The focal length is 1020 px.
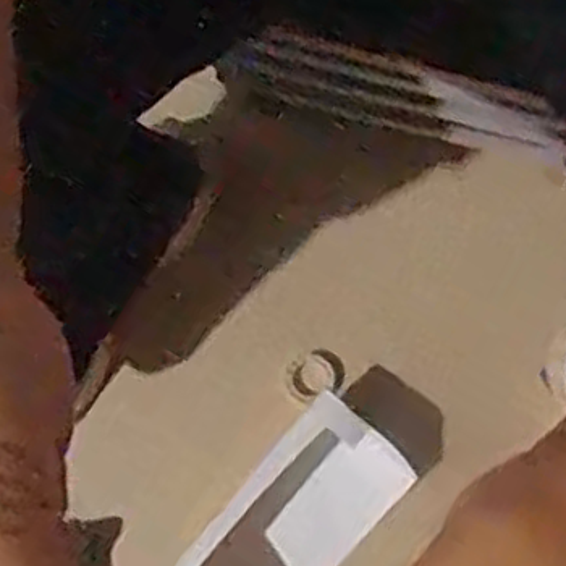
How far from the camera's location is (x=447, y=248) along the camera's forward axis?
770 millimetres

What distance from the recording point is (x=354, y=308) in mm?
763

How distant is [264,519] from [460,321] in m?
0.203

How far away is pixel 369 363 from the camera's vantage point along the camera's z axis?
2.479ft

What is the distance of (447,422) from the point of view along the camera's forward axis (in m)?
0.745

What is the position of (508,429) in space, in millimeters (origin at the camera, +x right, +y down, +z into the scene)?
(164, 106, 738)

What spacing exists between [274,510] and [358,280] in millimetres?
177

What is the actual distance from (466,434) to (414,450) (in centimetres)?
4.0

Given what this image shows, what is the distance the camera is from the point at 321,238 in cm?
76.8

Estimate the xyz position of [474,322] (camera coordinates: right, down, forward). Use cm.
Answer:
(14.4, 3.0, 76.1)

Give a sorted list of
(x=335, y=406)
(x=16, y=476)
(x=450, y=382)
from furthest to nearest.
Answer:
(x=450, y=382), (x=335, y=406), (x=16, y=476)

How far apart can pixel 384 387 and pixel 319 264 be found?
10.4 cm

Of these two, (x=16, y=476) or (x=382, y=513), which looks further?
(x=382, y=513)

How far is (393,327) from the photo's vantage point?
0.761 meters

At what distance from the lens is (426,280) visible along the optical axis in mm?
768

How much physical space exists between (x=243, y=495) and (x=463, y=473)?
169 mm

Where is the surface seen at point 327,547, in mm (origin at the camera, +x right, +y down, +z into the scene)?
(32, 186, 730)

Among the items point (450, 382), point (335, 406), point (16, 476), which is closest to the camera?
point (16, 476)

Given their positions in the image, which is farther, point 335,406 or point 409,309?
point 409,309

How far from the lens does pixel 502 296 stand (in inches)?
29.99

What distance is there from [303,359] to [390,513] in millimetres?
126

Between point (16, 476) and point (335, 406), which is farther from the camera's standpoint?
point (335, 406)

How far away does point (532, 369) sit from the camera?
2.448 ft
